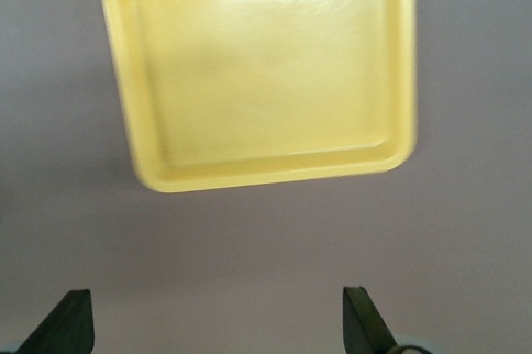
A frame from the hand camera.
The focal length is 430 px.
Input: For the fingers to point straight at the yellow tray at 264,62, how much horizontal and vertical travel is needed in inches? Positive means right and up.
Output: [+1.4, +4.4]
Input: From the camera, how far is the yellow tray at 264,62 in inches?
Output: 19.7
